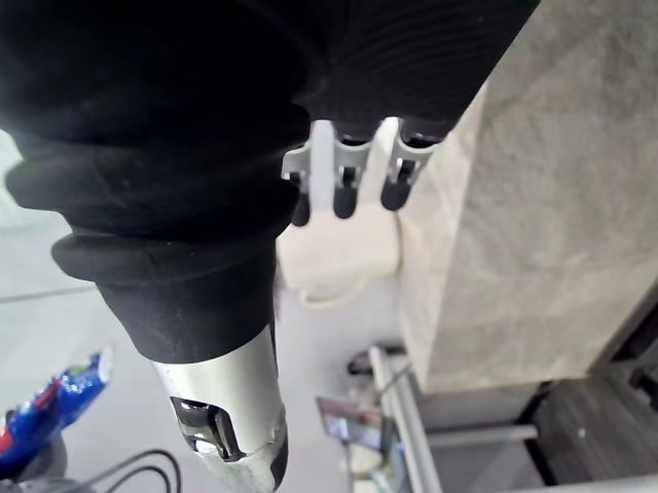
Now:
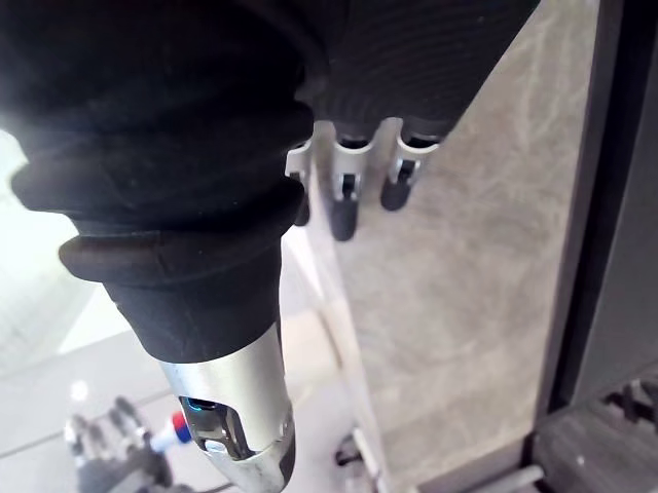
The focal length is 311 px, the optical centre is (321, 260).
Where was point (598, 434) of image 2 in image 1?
[612, 415]
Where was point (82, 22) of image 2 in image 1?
on the gripper
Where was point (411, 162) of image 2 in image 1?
on the gripper
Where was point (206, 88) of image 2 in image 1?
on the gripper
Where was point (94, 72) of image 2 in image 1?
on the gripper
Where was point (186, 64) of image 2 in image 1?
on the gripper
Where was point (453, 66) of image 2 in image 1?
on the gripper
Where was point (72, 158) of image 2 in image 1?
on the gripper
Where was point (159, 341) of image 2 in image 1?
on the gripper
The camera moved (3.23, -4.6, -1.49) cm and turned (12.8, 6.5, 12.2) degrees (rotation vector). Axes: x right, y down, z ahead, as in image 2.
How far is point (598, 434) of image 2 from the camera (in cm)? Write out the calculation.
Same point in image 1: (612, 415)
Lens distortion: small
With the camera's turn undone = (612, 415) rotated by (-12.8, -6.5, -12.2) degrees = (613, 424)
Shift in x = 613 - 598 = 15 px
Pixels from centre = 613 - 321 = 292 px
Depth = (focal length · move right - pixels from centre · move ahead) / shift = (311 · 3.23 - 292 · (-1.49)) / 15 = (1004.53 - (-435.08)) / 15 = 1439.61 / 15 = 96.0 cm
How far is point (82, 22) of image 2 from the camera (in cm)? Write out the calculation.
Same point in image 1: it moves with the camera, so can't triangulate
Depth ≈ 3.2 cm
